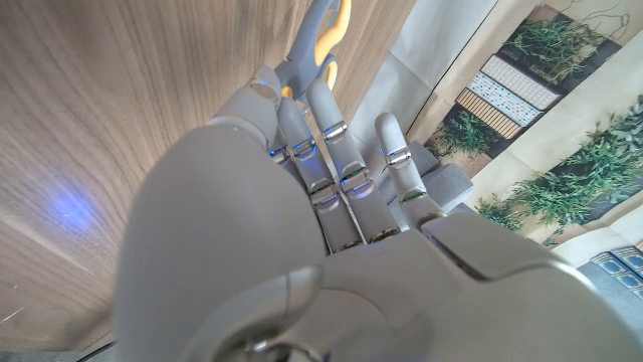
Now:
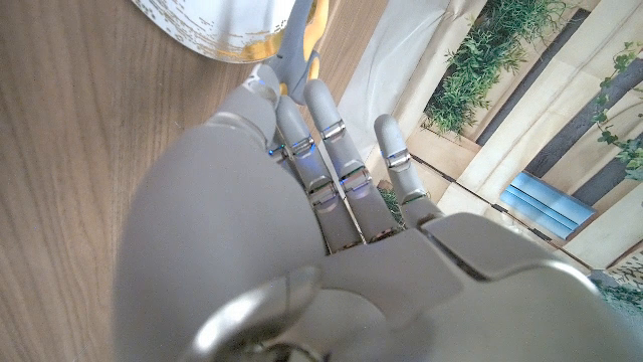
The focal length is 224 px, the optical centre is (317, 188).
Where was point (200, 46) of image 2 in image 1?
out of view
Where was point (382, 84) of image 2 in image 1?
out of view
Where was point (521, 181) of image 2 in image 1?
out of view
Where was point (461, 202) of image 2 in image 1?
out of view
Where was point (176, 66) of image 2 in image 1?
out of view
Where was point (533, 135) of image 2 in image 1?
out of view
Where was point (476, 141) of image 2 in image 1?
out of view
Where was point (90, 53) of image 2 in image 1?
out of view
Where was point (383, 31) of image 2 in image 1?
out of view
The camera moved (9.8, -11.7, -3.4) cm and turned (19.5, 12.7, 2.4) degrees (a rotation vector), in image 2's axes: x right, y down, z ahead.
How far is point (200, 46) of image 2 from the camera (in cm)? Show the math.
Match in image 1: out of view, so can't triangulate
Depth by eye ~ 18.7 cm
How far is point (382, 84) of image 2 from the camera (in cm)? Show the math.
Match in image 1: out of view, so can't triangulate
Depth by eye ~ 48.5 cm
